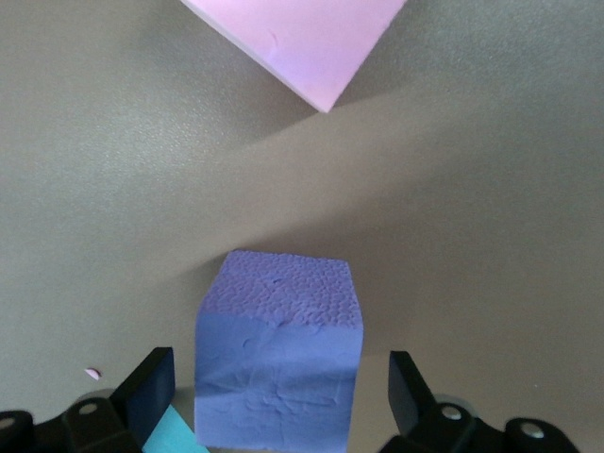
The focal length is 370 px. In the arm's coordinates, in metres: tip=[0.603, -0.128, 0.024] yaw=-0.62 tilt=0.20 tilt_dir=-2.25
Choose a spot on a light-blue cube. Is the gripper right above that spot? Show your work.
Light-blue cube: pixel (172, 437)
Spot straight below the gripper: (282, 368)
Gap right in the picture ≈ -0.064 m
Gap up in the picture ≈ -0.058 m
Picture right, in the arm's axes = (cos(yaw), sin(yaw)) = (cos(-0.62), sin(-0.62)) = (0.814, -0.581)
Picture up, in the arm's axes = (-sin(yaw), cos(yaw)) = (0.581, 0.814)
Move = gap right · picture right + gap up · picture up = -0.064 · (0.814, -0.581) + (-0.058) · (0.581, 0.814) = (-0.086, -0.010) m
Goal = tip + move = (0.603, -0.128) + (-0.086, -0.010) = (0.517, -0.138) m
Length of the move = √((-0.086)² + (-0.010)²) = 0.087 m
Lined up (within 0.02 m)? 0.087 ≥ 0.02, so no
